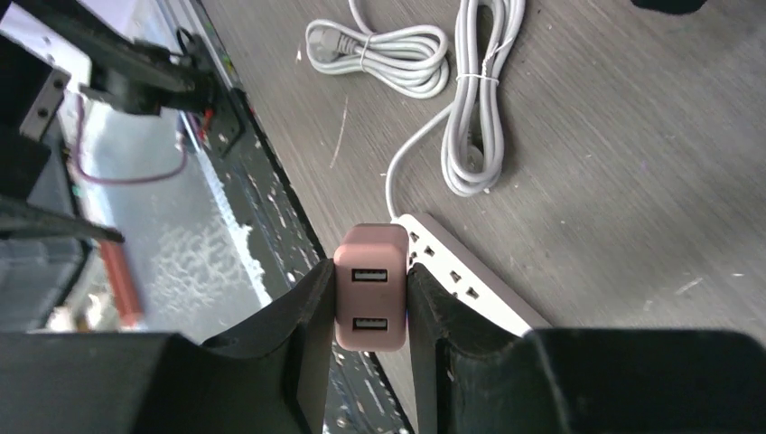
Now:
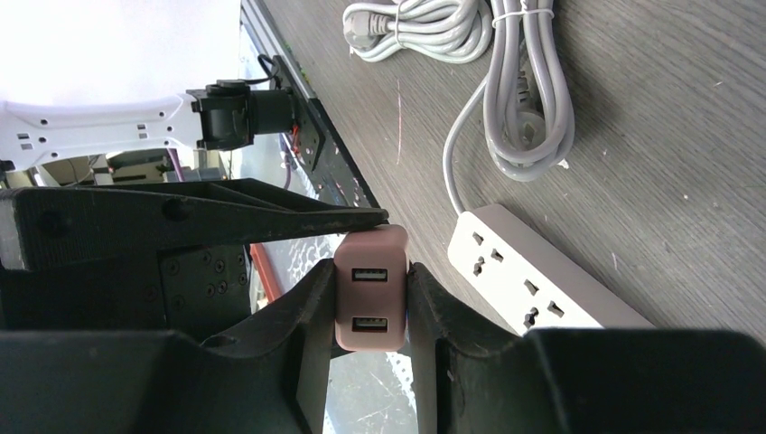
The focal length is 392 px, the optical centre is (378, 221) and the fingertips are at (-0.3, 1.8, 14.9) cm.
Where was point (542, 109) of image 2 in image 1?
[482, 147]
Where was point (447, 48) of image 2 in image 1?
[407, 83]
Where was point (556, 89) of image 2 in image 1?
[496, 136]
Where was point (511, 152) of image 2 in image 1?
[466, 172]
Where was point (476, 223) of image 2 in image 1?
[415, 225]
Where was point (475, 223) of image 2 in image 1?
[414, 225]
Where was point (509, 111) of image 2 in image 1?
[463, 144]
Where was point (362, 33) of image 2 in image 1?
[330, 47]
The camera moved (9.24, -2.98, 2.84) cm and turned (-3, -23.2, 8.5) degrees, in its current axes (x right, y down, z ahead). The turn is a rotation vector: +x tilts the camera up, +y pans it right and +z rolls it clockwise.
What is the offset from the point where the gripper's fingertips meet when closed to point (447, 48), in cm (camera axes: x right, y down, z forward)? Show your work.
Same point in image 1: (407, 83)
Lens distortion: small
Without the rotation = (407, 83) rotated by (3, 23.2, -8.5) degrees = (557, 26)
Disparity in x = 557 - 447 = 110 px
Pixels from centre = 557 - 378 = 179 px
Depth = (focal length * move right - pixels from centre * move ahead) / disparity = (392 * 9.24 - 179 * 2.84) / 110 = (3622.08 - 508.36) / 110 = 3113.72 / 110 = 28.3 cm
Right of the camera = (x - centre x) * depth / focal length = (447 - 378) * 28.3 / 392 = 5.0 cm
Down from the camera = (y - centre y) * depth / focal length = (48 - 221) * 28.3 / 392 = -12.5 cm
From the fingertips = (right, down, depth) - fingertips = (5.0, -12.5, 28.3) - (-0.3, 1.8, 14.9) = (5.3, -14.3, 13.4) cm
Would the fingertips close on that exact spot? no
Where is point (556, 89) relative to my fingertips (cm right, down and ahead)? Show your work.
Same point in image 1: (496, 136)
Lens distortion: small
Without the rotation = (496, 136) rotated by (3, 23.2, -8.5) degrees = (688, 56)
Disparity in x = 688 - 556 = 132 px
Pixels from centre = 688 - 378 = 310 px
Depth = (focal length * move right - pixels from centre * move ahead) / disparity = (392 * 9.24 - 310 * 2.84) / 132 = (3622.08 - 880.4) / 132 = 2741.68 / 132 = 20.8 cm
Right of the camera ≈ 9.6 cm
Down from the camera ≈ -7.1 cm
From the fingertips = (right, down, depth) - fingertips = (9.6, -7.1, 20.8) - (-0.3, 1.8, 14.9) = (9.9, -8.9, 5.9) cm
Would the fingertips close on that exact spot? no
